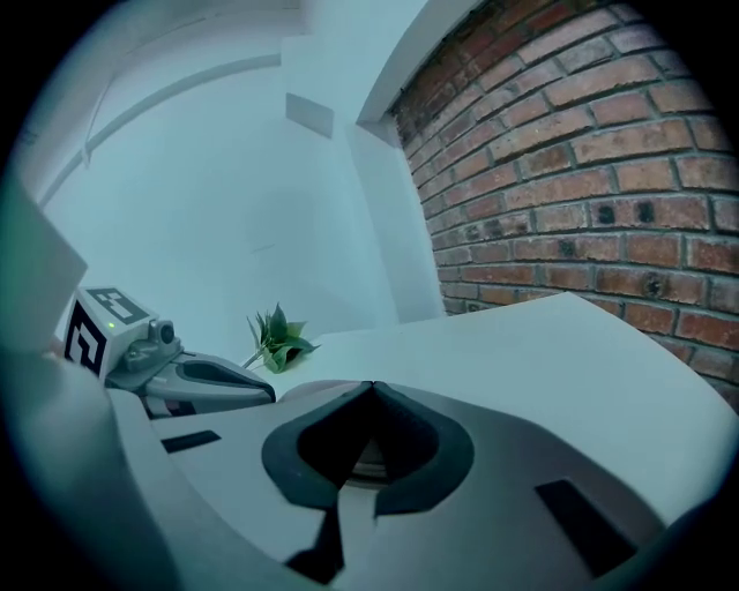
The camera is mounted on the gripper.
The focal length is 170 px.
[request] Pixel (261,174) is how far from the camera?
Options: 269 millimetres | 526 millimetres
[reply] 526 millimetres
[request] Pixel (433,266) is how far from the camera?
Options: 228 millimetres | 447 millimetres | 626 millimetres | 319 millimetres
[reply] 626 millimetres
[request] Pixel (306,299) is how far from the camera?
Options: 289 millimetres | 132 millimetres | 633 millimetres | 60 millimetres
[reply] 633 millimetres
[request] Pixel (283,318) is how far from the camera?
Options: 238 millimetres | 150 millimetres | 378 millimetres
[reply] 378 millimetres
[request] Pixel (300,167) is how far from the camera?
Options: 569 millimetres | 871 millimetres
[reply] 569 millimetres
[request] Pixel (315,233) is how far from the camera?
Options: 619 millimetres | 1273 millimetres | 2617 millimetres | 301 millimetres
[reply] 619 millimetres
